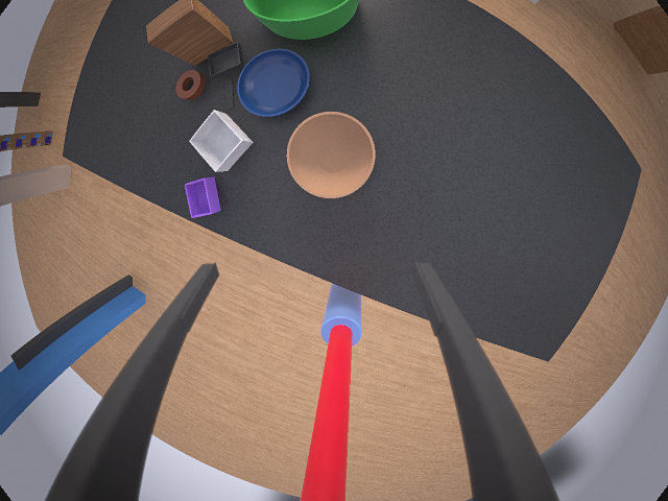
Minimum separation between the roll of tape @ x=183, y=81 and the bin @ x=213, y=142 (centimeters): 8.8 cm
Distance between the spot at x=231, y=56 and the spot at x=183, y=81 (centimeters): 11.5 cm
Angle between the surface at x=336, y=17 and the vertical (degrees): 5°
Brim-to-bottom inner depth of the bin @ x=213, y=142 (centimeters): 4.6 cm
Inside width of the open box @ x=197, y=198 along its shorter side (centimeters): 4.7 cm
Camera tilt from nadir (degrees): 19°
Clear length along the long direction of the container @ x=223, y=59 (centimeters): 6.6 cm
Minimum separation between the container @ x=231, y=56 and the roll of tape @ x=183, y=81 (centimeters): 2.3 cm
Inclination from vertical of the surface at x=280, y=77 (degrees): 90°
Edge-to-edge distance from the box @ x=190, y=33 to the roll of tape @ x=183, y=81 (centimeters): 1.6 cm
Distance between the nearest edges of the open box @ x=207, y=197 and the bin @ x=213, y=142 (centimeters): 3.0 cm
